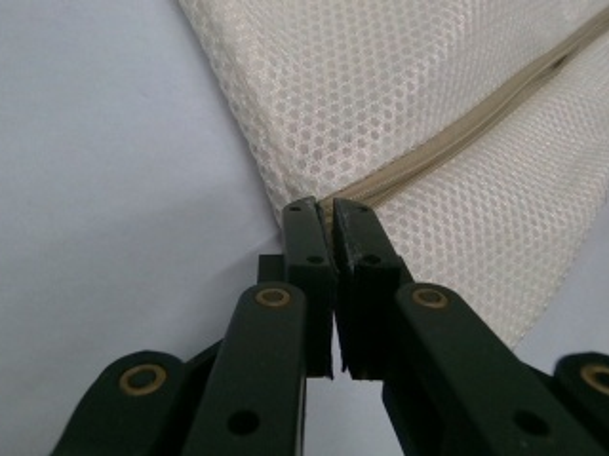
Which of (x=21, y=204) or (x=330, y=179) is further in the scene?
(x=330, y=179)

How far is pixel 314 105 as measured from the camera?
0.142 meters

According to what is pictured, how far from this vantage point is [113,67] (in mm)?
114

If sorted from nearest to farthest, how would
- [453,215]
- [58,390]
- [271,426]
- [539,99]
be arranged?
[271,426]
[58,390]
[453,215]
[539,99]

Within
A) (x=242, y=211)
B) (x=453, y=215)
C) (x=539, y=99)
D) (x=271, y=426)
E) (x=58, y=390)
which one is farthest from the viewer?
(x=539, y=99)

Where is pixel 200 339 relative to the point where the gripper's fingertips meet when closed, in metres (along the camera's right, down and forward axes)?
(-0.034, 0.030, 0.004)

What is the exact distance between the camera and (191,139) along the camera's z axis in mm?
123

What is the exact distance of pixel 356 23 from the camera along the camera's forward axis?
162 millimetres

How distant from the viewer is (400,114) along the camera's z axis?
6.35 inches

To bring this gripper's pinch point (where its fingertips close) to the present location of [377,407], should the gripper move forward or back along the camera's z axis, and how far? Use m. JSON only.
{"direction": "forward", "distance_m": 0.030}

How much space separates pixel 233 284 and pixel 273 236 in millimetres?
19

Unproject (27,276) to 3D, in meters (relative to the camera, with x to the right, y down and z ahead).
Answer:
(-0.068, 0.012, 0.097)

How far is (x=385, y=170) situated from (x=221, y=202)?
63 millimetres

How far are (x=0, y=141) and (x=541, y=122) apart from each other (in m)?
0.231

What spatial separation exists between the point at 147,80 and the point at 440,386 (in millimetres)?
110

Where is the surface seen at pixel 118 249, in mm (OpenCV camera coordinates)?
(-50, 6, 108)

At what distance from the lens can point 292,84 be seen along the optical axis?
0.463 ft

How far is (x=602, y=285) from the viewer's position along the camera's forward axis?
226 mm

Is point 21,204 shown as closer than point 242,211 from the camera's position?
Yes

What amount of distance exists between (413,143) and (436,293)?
4.01 inches

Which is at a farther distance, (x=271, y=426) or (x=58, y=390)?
(x=58, y=390)

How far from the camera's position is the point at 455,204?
6.65 inches

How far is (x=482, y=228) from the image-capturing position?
0.173 metres

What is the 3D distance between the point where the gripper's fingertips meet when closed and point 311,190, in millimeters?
20

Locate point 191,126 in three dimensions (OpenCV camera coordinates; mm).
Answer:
(-34, -31, 123)

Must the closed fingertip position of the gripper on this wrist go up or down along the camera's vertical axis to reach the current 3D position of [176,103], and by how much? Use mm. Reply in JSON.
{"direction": "up", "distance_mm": 39}
